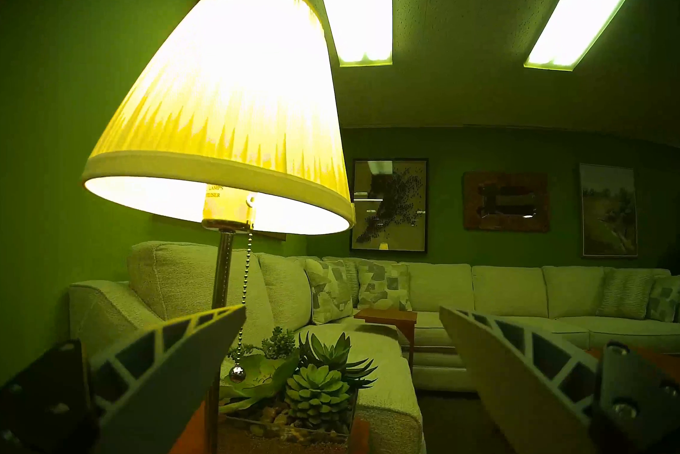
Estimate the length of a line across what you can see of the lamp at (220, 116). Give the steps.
Real size ≈ 20.9 cm
Edge pixels: (155, 54), (341, 230)
Size in the image = √((341 − 155)² + (230 − 54)²) = 256 px
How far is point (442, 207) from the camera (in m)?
2.954
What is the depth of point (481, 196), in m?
2.898
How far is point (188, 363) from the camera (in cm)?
7.2
